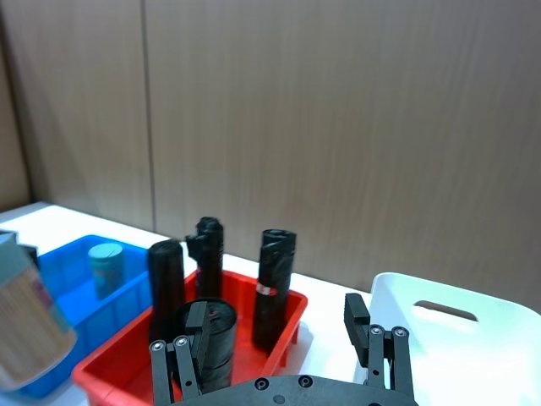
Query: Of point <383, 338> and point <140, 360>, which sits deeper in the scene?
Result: point <140, 360>
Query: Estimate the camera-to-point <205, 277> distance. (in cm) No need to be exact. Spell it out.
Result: forty-seven centimetres
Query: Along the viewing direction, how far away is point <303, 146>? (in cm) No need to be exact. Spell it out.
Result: fifty-seven centimetres
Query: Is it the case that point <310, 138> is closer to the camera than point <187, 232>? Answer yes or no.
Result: yes
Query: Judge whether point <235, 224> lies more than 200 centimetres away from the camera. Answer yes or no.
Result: no
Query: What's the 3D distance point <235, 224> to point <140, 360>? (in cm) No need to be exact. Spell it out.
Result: thirty-two centimetres
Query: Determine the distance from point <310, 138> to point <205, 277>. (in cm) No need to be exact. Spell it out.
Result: twenty-eight centimetres
